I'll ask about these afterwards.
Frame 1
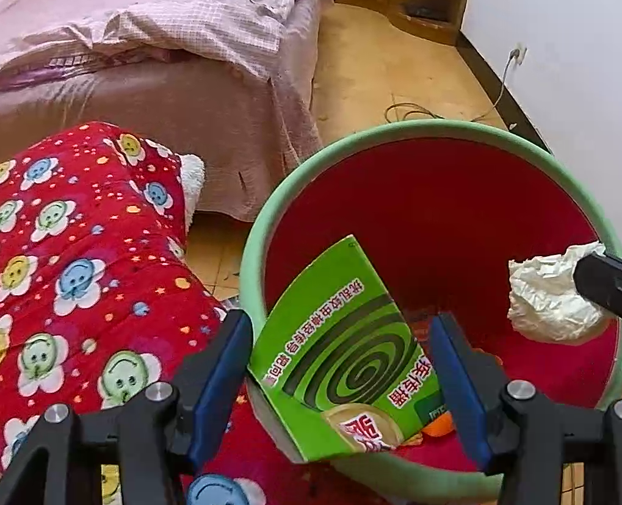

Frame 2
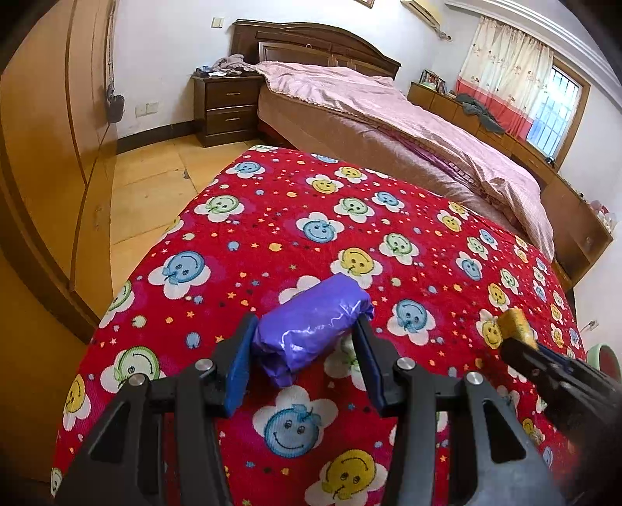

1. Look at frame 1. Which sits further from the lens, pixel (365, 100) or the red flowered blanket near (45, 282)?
Pixel (365, 100)
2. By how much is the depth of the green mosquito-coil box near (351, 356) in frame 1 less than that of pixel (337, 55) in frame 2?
1539 mm
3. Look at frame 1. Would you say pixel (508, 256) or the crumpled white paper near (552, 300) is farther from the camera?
Pixel (508, 256)
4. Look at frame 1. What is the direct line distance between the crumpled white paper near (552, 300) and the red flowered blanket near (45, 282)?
272 mm
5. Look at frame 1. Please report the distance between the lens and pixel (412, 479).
122 mm
